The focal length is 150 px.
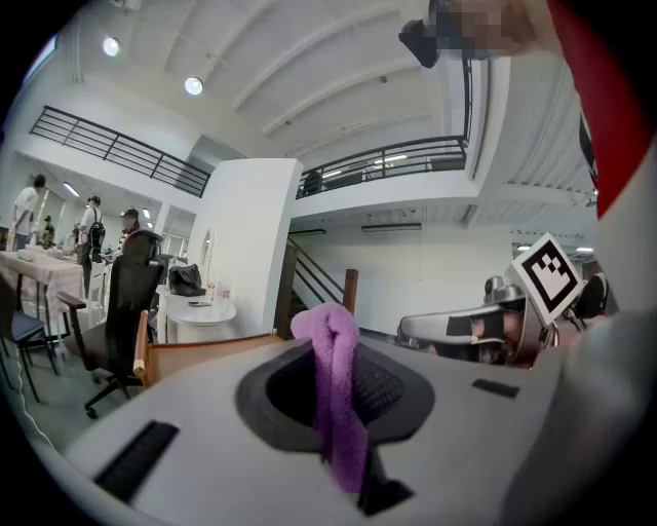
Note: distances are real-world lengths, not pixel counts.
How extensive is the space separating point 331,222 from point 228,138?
14.774ft

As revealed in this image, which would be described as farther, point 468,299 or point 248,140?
point 248,140

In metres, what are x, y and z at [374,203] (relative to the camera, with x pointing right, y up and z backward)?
(0.698, 0.928, -2.306)

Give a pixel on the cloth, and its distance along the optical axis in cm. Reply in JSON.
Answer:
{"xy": [334, 390], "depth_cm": 8.2}

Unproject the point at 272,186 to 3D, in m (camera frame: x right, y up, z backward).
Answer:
(-0.514, 0.682, -1.255)

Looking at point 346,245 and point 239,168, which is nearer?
point 239,168

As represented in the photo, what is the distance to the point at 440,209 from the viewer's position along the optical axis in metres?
2.510

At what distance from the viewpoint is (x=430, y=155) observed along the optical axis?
2177 millimetres

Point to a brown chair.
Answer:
[195,353]

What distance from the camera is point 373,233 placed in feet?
11.892

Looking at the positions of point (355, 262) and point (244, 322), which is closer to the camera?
point (244, 322)

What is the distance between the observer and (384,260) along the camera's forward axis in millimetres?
3381

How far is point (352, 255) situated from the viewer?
3.776 metres

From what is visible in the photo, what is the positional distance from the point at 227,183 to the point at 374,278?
11.401ft

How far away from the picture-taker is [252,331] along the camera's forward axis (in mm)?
1010

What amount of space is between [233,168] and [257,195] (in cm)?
162.7

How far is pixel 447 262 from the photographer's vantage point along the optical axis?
2717mm

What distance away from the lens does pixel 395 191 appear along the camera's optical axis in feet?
7.043

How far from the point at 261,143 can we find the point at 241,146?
800mm
